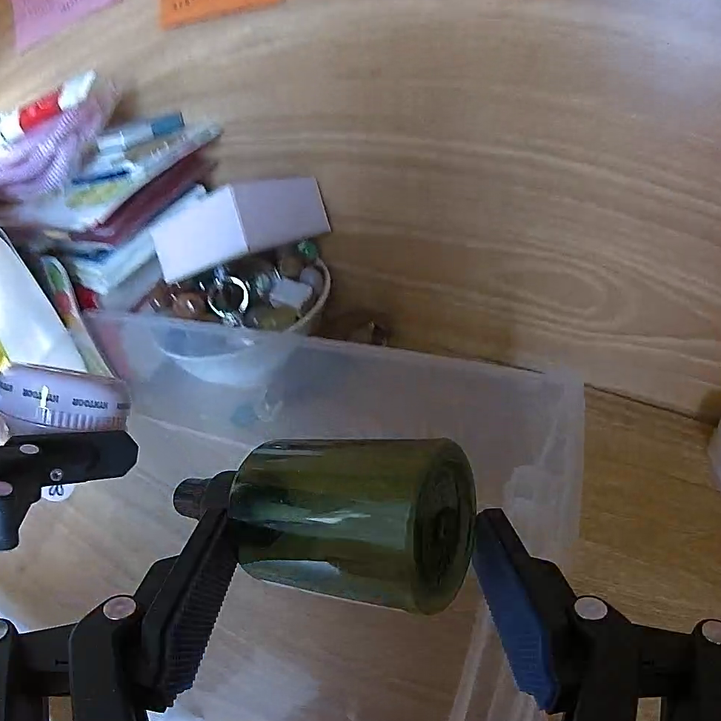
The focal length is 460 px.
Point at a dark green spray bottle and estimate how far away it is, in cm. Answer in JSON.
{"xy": [359, 519], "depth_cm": 9.3}
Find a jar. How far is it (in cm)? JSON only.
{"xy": [61, 404], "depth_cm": 14.5}
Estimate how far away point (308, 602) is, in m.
0.190
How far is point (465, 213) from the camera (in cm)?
21.9
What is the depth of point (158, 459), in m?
0.251
